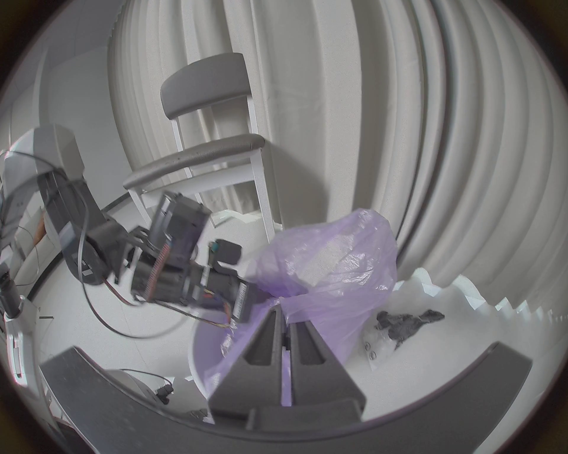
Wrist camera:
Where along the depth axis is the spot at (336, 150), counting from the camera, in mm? 362 millimeters
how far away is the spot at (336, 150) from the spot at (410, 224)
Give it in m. 0.259 meters
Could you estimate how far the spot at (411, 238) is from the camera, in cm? 32.5 centimeters
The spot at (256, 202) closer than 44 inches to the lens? yes
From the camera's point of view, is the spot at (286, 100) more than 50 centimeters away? no
